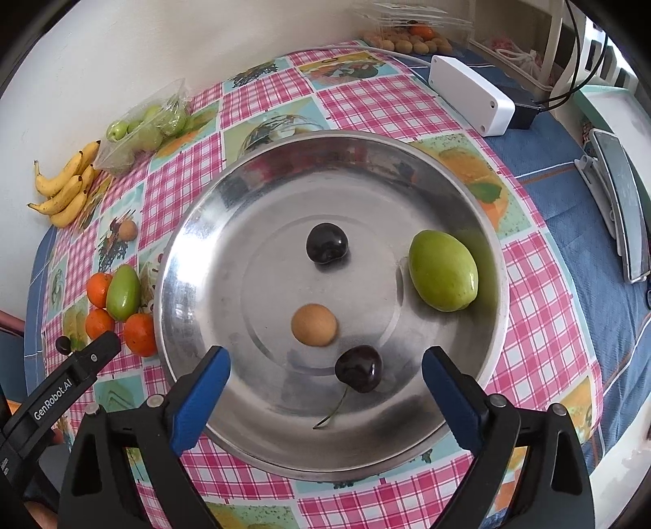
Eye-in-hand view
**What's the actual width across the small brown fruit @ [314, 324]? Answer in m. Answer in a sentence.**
For the small brown fruit @ [314, 324], the width is 0.029 meters.

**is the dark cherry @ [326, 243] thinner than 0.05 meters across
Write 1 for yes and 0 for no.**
1

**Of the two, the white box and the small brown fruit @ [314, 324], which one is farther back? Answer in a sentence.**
Between the small brown fruit @ [314, 324] and the white box, the one that lies farther from the camera is the white box.

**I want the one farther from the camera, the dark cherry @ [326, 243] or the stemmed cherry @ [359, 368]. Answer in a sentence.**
Looking at the dark cherry @ [326, 243] and the stemmed cherry @ [359, 368], the one further back is the dark cherry.

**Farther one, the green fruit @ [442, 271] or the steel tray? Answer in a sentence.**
Of the green fruit @ [442, 271] and the steel tray, the more distant from the viewpoint is the steel tray.

